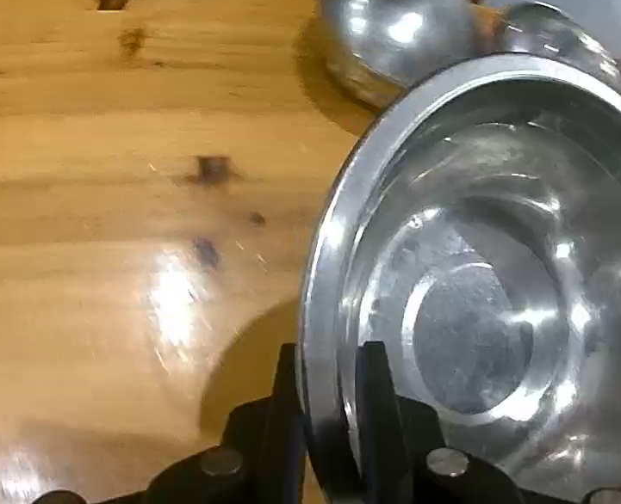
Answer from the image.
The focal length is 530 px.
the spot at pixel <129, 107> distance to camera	11 inches.
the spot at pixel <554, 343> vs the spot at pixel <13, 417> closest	The spot at pixel <554, 343>.
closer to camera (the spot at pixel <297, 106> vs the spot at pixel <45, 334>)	The spot at pixel <45, 334>.
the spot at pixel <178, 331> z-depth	10 inches.
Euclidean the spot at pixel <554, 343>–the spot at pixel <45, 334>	9 inches.
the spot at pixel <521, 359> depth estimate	7 inches.
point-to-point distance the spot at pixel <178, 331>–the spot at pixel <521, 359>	7 inches.
